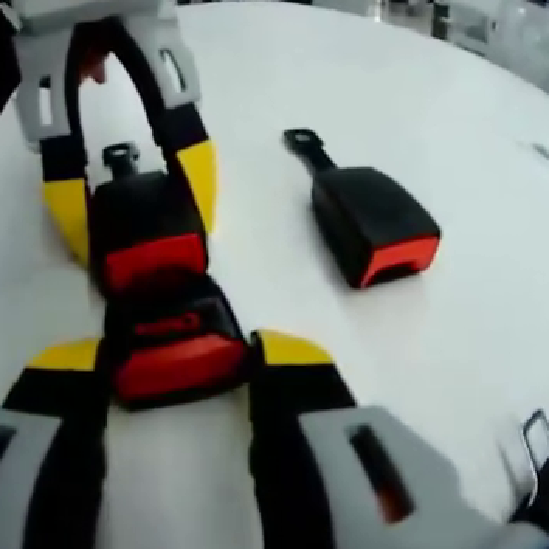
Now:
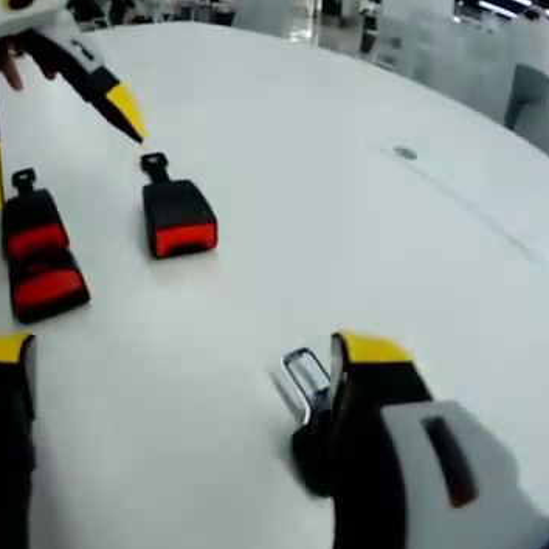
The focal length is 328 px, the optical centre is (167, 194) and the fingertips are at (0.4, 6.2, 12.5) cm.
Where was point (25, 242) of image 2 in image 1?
[135, 262]
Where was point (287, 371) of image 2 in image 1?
[523, 440]
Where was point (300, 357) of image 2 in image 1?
[534, 422]
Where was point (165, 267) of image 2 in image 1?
[367, 297]
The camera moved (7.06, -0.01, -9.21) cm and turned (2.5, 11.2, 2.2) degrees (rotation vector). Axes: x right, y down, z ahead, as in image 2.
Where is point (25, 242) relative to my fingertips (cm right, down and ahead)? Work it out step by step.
In image 1: (135, 262)
Lens distortion: too large to triangulate
Estimated depth ≈ 21.8 cm
Right of the camera ≈ -10.2 cm
Down from the camera ≈ 3.4 cm
From the fingertips = (right, down, depth) - fingertips = (-10.2, 3.4, 21.8) - (0.4, 6.2, 12.5) = (-10.6, -2.8, 9.3) cm
Is that point where the fingertips would close? no
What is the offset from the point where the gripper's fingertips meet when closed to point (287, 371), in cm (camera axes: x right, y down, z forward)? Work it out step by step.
In image 1: (523, 440)
Lens distortion: too large to triangulate
Estimated depth ≈ 15.7 cm
Right of the camera ≈ 6.8 cm
Down from the camera ≈ 10.0 cm
From the fingertips = (right, down, depth) - fingertips = (6.8, 10.0, 15.7) - (0.4, 6.2, 12.5) = (6.4, 3.8, 3.2) cm
Is that point where the fingertips would close? no
